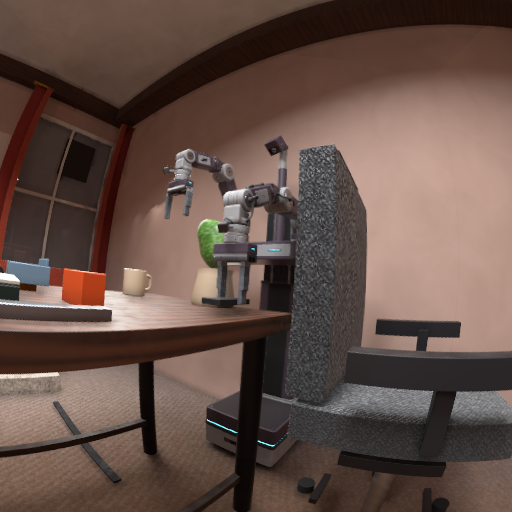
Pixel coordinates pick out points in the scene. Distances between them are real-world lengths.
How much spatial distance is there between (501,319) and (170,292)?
233.3cm

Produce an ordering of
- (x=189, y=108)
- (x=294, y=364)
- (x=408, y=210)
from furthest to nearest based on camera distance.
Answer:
(x=189, y=108), (x=408, y=210), (x=294, y=364)

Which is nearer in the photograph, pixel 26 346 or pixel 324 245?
pixel 26 346

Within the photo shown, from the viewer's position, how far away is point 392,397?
492 mm

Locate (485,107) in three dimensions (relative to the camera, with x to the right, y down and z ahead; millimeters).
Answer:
(1438, -930, 955)

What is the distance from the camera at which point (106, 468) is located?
685mm

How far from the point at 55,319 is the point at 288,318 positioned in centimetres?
60.0

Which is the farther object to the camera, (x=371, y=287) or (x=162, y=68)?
(x=162, y=68)

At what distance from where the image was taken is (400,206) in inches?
48.98

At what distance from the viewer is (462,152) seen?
3.464 ft

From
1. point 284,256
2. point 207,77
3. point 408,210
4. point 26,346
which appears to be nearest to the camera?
point 26,346

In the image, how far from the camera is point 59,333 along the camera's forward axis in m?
0.221

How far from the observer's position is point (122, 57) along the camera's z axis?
2.002 meters

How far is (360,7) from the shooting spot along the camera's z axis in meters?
1.197

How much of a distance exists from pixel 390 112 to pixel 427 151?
365 mm

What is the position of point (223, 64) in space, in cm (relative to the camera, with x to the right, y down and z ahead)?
(-32.1, -189.4, 204.2)

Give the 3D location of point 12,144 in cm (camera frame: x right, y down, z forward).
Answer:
(-258.7, -118.4, 166.7)

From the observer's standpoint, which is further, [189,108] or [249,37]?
[189,108]

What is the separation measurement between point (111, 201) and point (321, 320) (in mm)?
3190

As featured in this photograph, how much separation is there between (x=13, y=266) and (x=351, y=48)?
2416mm

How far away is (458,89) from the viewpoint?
1.053 metres

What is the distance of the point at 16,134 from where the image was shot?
1.682m

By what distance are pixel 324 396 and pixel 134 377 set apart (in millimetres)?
1920
